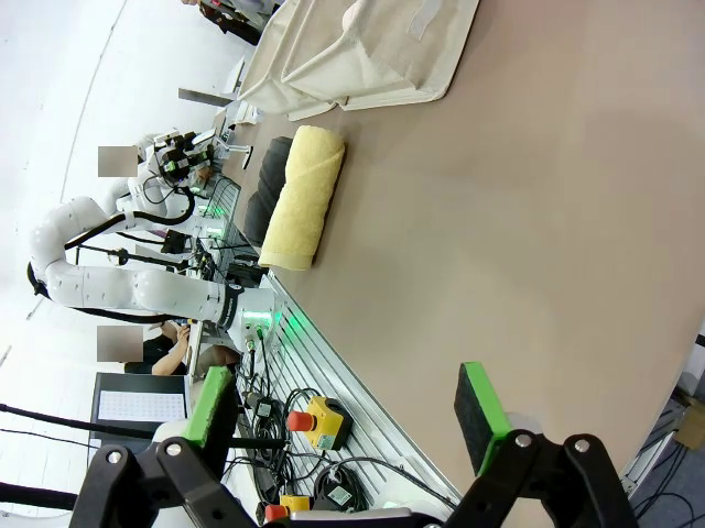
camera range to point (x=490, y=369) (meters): 0.290
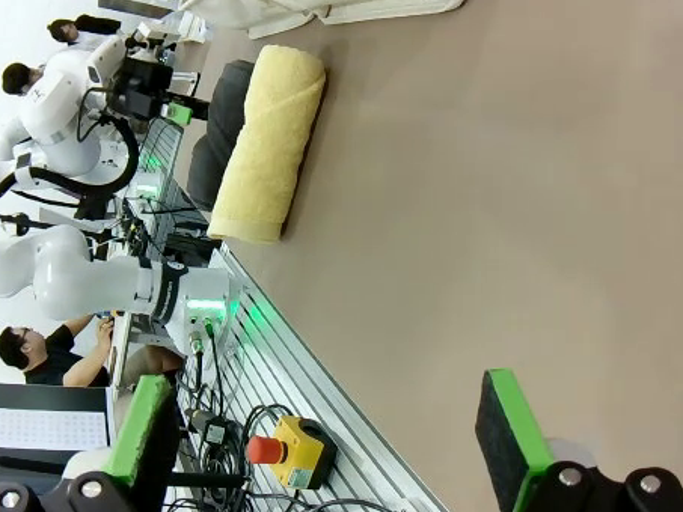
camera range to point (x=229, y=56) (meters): 0.982
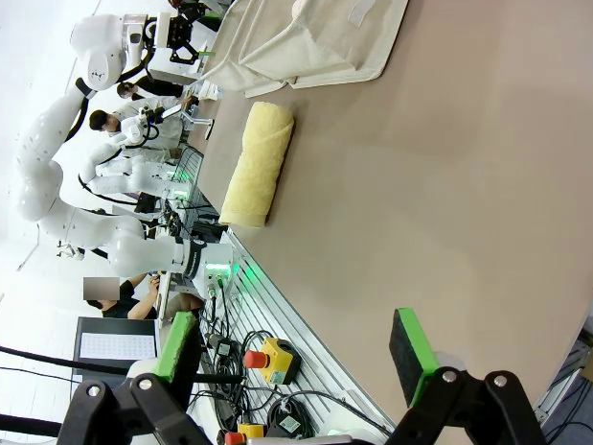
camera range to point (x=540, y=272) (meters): 0.199
